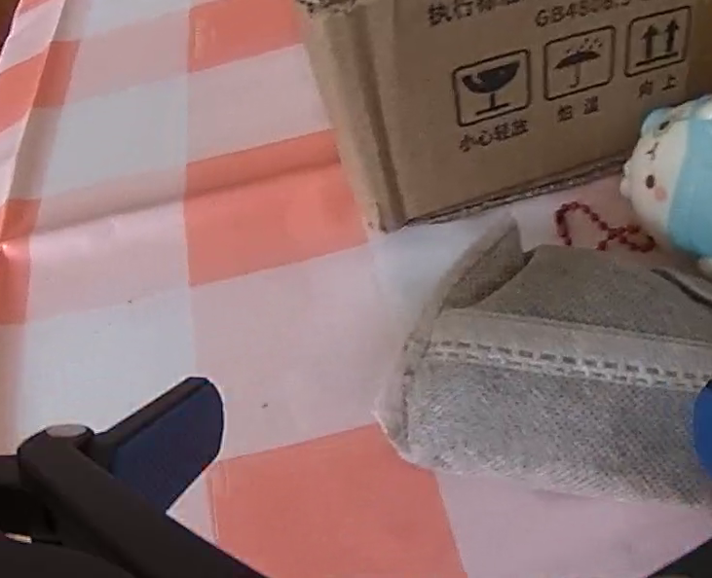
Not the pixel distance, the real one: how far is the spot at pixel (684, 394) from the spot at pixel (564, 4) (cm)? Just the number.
9.3
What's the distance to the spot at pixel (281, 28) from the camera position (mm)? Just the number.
285
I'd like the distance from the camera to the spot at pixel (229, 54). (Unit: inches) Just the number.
11.0
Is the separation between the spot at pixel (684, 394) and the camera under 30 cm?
yep
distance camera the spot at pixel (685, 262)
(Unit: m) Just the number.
0.178
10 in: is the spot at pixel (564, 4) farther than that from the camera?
nope
